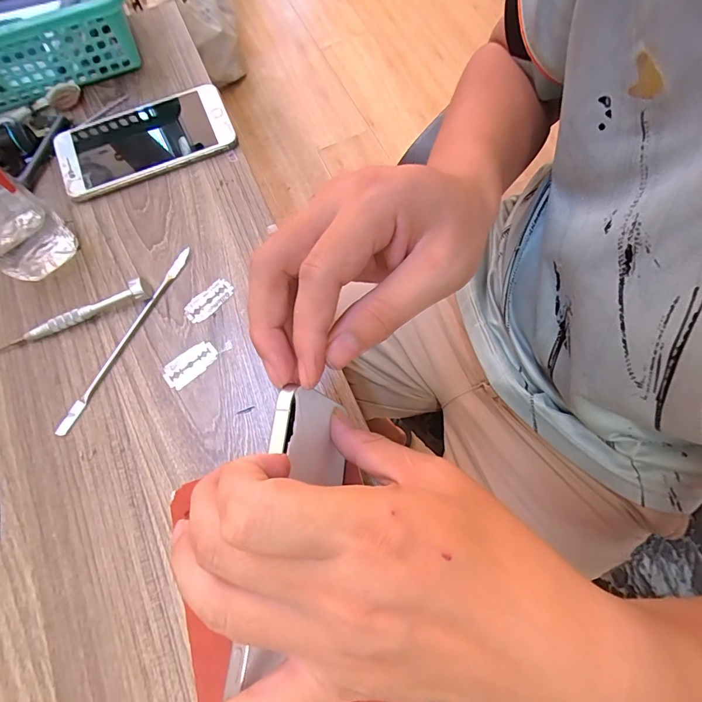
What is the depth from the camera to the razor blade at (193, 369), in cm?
31.5
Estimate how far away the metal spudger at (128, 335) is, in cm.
32.1
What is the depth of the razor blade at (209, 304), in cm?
33.1
